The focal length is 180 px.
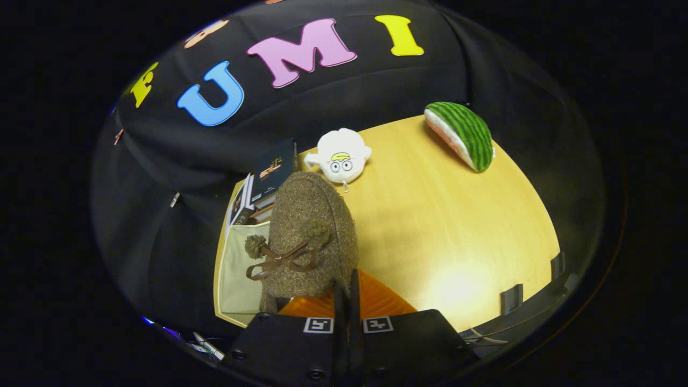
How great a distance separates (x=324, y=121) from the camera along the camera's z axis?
2.309 ft

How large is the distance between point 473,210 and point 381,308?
379 millimetres

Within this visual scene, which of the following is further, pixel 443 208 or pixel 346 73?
pixel 346 73

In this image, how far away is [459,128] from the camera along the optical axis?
356 mm

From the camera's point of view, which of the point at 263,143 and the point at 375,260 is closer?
the point at 375,260

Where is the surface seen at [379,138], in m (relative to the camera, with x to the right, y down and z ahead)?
(0.117, -0.273, 0.633)

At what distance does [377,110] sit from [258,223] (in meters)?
0.72

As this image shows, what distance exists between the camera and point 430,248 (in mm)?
339

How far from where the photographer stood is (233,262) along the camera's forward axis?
33.6 centimetres

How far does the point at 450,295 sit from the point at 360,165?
443mm

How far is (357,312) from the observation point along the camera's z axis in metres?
0.08

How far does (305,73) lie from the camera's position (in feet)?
1.63

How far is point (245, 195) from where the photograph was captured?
0.51 metres

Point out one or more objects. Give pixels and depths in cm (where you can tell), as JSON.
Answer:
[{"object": "worktop", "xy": [456, 226], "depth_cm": 33.9}, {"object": "cream fabric storage box", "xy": [237, 269], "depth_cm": 34.1}, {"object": "watermelon-slice plush", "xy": [461, 134], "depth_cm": 35.6}, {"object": "small white plush toy", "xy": [341, 155], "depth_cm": 47.8}, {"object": "brown woolly shoe", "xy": [311, 231]}]

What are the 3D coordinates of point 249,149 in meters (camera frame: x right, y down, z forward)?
(-0.476, -0.283, 0.721)

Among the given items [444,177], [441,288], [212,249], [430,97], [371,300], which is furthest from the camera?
[212,249]

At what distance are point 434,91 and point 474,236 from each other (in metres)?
0.79

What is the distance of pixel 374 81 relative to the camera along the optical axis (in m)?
0.57
